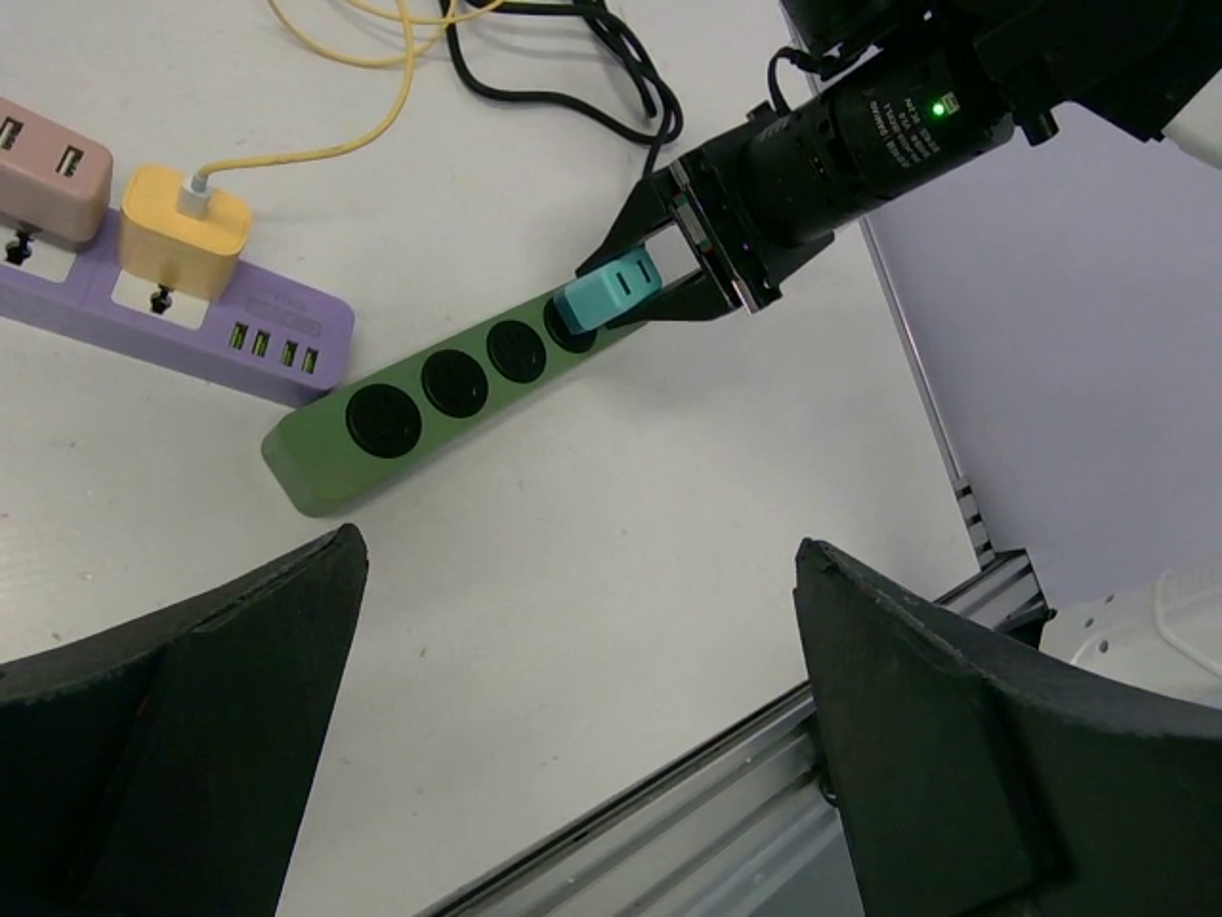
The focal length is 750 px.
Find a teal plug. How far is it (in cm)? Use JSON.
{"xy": [621, 285], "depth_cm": 38.8}
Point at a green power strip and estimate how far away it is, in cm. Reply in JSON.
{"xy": [337, 449], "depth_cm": 34.1}
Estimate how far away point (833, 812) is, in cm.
50.5
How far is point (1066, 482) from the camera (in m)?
0.715
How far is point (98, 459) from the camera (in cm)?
30.9
